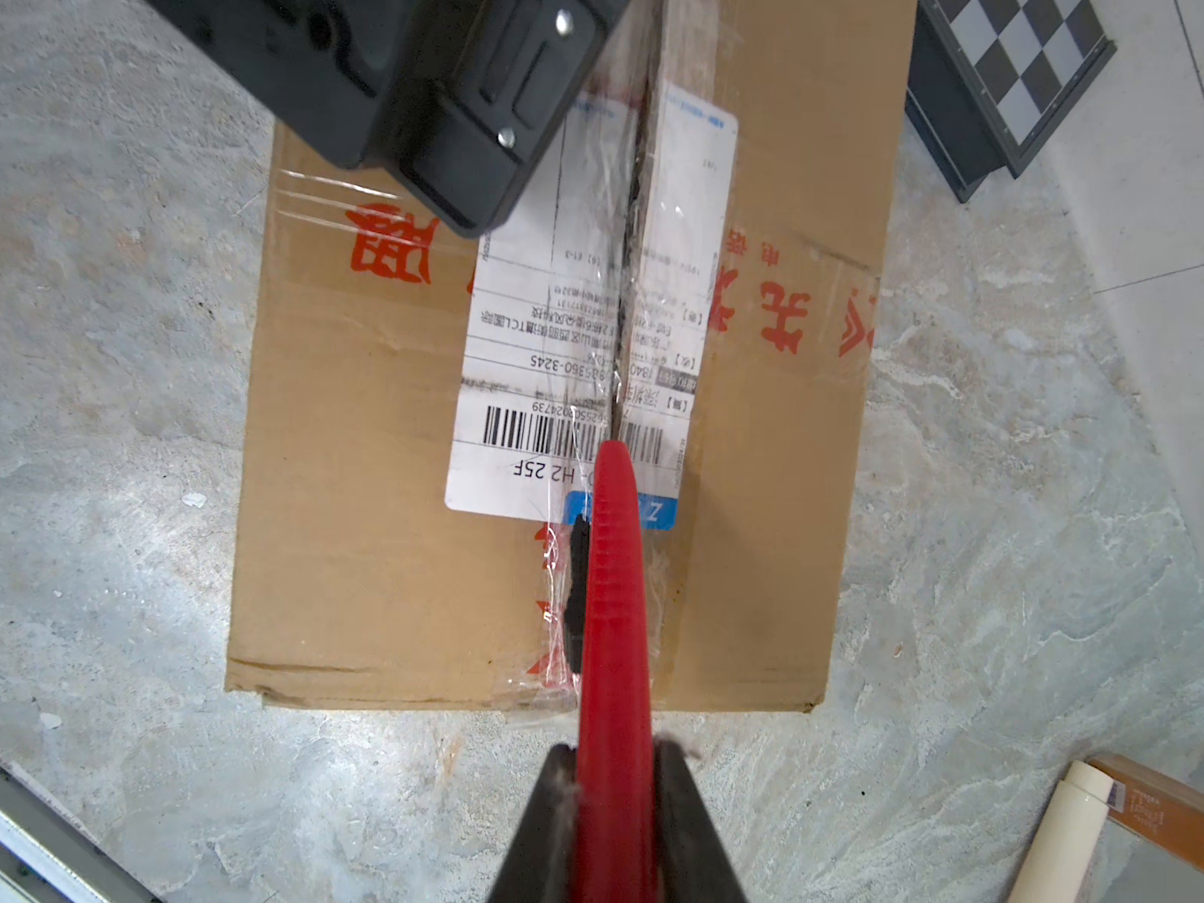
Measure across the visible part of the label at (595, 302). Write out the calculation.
Actual size ≈ 7.1 cm
Edges: (474, 282), (705, 321)
Apparent size = √((705 − 474)² + (321 − 282)²) = 234 px
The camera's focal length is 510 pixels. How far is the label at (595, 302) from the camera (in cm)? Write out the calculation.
Depth = focal length × actual size / apparent size = 510 × 7.1 / 234 = 15.5 cm
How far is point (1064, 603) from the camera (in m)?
0.423
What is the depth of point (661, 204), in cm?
15.6
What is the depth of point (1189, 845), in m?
0.374
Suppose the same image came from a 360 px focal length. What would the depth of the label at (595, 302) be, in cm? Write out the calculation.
Depth = focal length × actual size / apparent size = 360 × 7.1 / 234 = 10.9 cm
